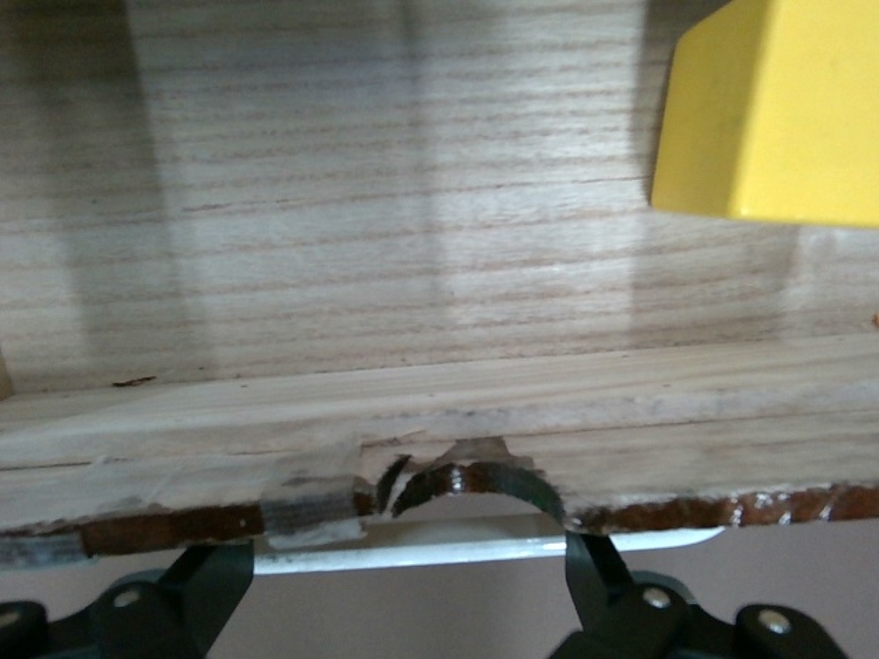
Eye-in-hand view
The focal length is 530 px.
Measured left/right from the fingertips, the yellow block sits 0.08 m to the right.
